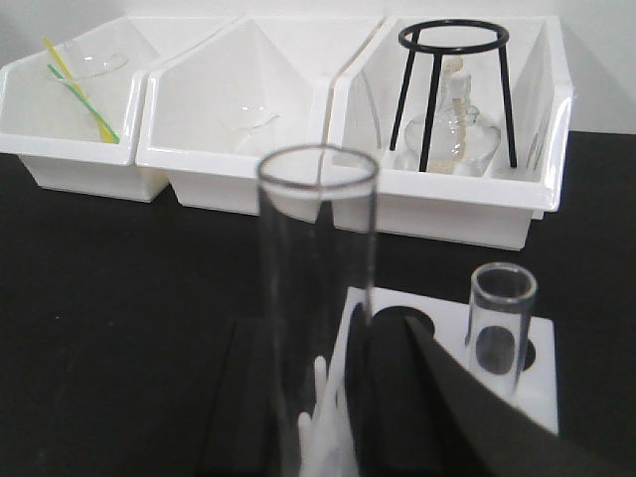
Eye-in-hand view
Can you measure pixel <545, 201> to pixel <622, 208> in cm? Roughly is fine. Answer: ~13 cm
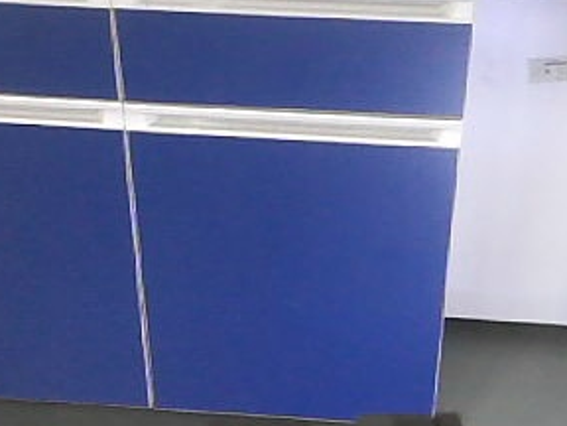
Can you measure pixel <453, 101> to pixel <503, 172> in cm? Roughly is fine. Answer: ~43 cm
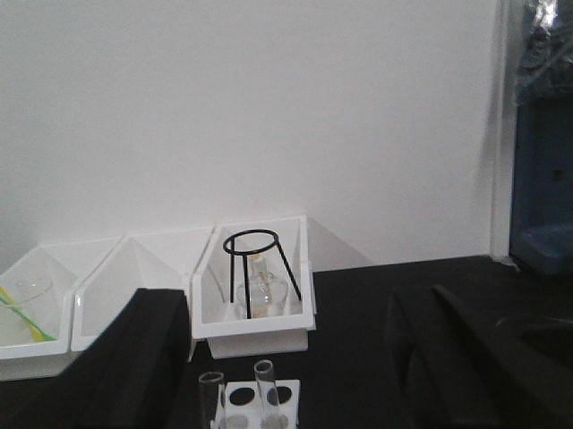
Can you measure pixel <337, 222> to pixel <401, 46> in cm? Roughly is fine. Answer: ~30 cm
